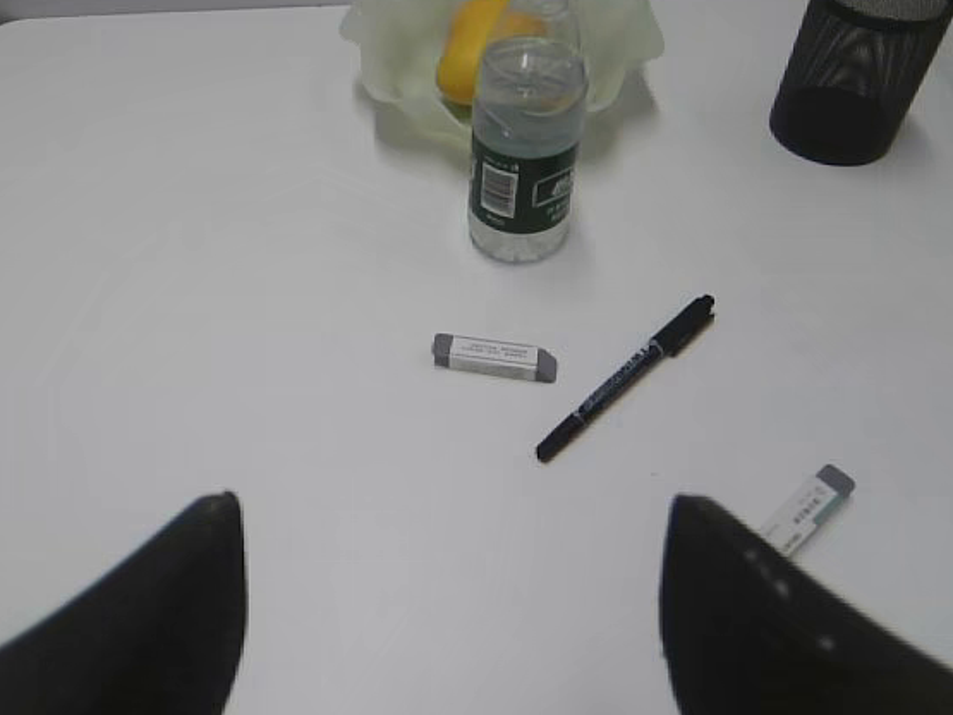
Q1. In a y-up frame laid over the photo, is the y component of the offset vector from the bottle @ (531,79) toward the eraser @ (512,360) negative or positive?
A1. Negative.

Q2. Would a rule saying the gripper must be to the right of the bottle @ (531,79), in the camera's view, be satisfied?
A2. No.

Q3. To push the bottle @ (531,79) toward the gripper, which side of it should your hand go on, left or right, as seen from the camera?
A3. Right.

